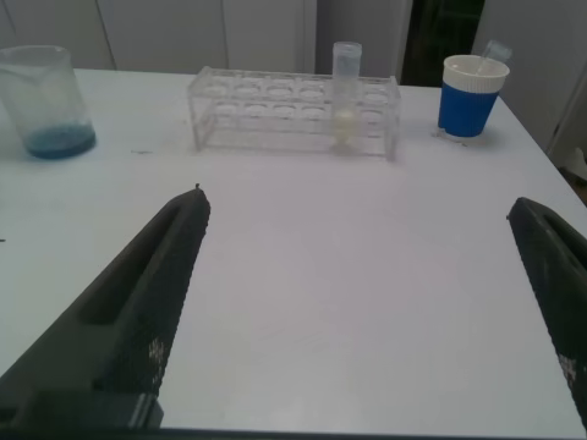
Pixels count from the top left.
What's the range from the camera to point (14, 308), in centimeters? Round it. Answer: Close to 31 centimeters.
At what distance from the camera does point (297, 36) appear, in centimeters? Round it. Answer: Roughly 104 centimeters from the viewpoint.
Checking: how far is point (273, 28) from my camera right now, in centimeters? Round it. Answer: Estimated at 119 centimeters.
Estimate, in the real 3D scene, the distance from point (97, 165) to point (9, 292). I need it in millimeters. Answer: Roughly 180 millimeters in a straight line.
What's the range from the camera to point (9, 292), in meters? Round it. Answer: Roughly 0.32 meters from the viewpoint.
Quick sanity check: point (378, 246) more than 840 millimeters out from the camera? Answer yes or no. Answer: no
